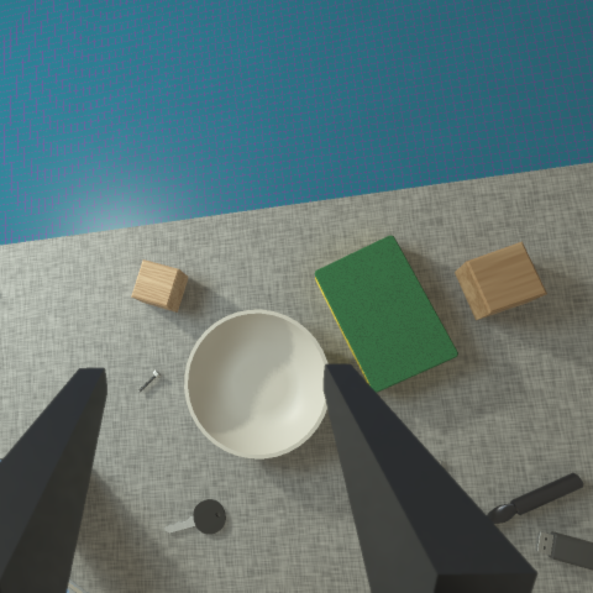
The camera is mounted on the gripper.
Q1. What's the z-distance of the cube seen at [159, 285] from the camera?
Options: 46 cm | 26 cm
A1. 46 cm

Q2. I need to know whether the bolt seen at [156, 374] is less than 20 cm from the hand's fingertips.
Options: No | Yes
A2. No

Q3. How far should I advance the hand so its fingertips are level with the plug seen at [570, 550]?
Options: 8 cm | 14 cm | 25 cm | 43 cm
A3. 14 cm

